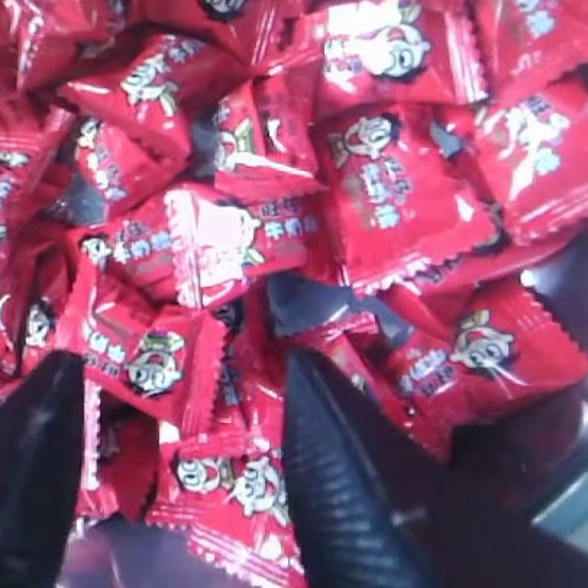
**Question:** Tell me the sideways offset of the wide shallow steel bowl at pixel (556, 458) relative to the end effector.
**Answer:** Right: 0.068 metres

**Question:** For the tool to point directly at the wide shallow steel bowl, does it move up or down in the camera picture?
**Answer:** Down

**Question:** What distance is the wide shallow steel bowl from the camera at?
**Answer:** 0.132 metres

